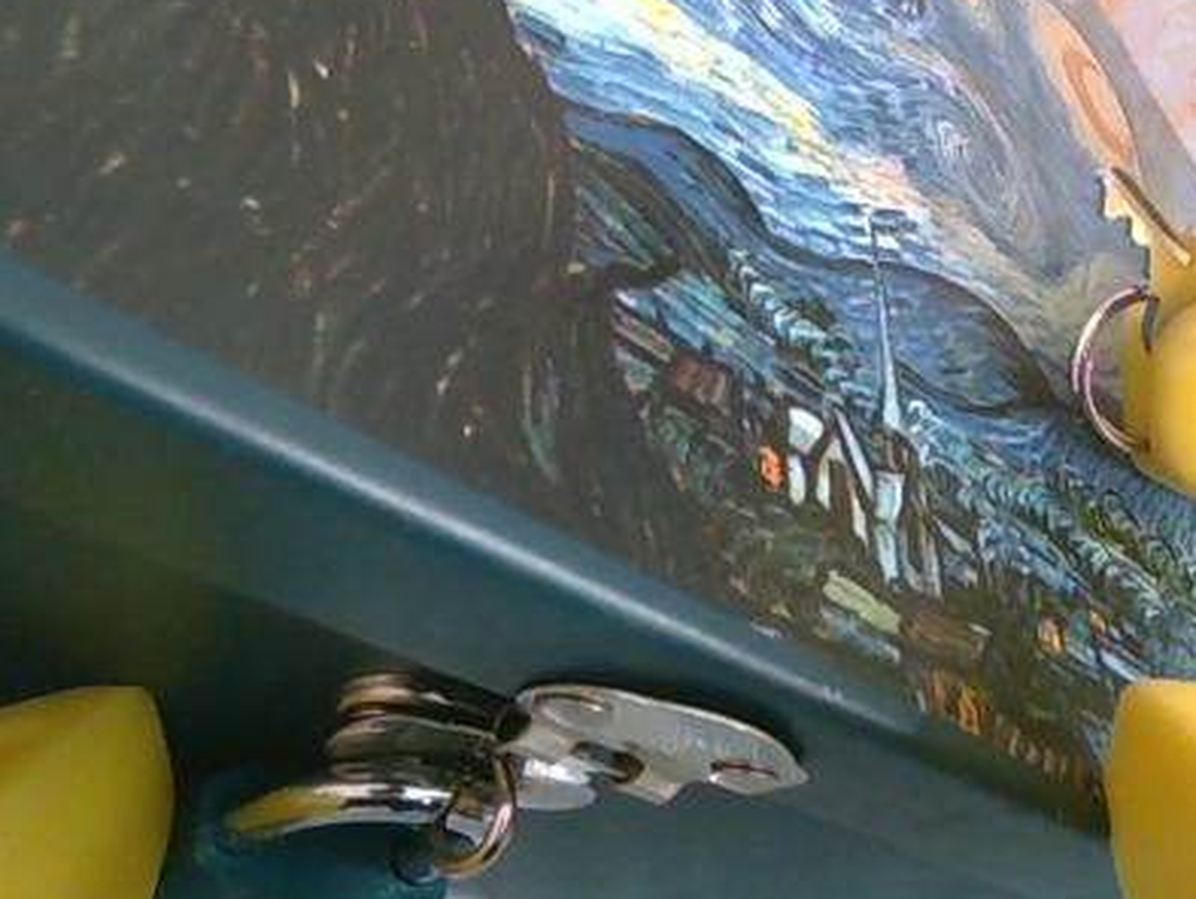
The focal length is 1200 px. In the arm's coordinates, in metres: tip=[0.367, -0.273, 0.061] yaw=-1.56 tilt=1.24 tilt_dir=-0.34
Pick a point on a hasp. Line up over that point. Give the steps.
Hasp: at (645, 742)
Going straight down, the gripper lands at: (628, 742)
Gap right in the image ~ -0.011 m
Gap up in the image ~ -0.005 m
Image right, in the arm's axes = (cos(yaw), sin(yaw)) = (cos(-1.56), sin(-1.56)) = (0.011, -1.000)
Image up, in the arm's axes = (-sin(yaw), cos(yaw)) = (1.000, 0.011)
Move = gap right * image right + gap up * image up = -0.011 * (0.011, -1.000) + (-0.005) * (1.000, 0.011) = (-0.005, 0.011) m
Target = tip + move = (0.367, -0.273) + (-0.005, 0.011) = (0.362, -0.262) m
Distance to move = sqrt((-0.005)**2 + 0.011**2) = 0.012 m
Already lined up (within 0.02 m)? 0.012 < 0.02, so yes
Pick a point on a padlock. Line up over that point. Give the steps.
Padlock: at (265, 882)
Going straight down, the gripper lands at: (628, 742)
Gap right in the image ~ -0.015 m
Gap up in the image ~ -0.009 m
Image right, in the arm's axes = (cos(yaw), sin(yaw)) = (cos(-1.56), sin(-1.56)) = (0.011, -1.000)
Image up, in the arm's axes = (-sin(yaw), cos(yaw)) = (1.000, 0.011)
Move = gap right * image right + gap up * image up = -0.015 * (0.011, -1.000) + (-0.009) * (1.000, 0.011) = (-0.009, 0.015) m
Target = tip + move = (0.367, -0.273) + (-0.009, 0.015) = (0.358, -0.258) m
Distance to move = sqrt((-0.009)**2 + 0.015**2) = 0.017 m
Already lined up (within 0.02 m)? 0.017 < 0.02, so yes
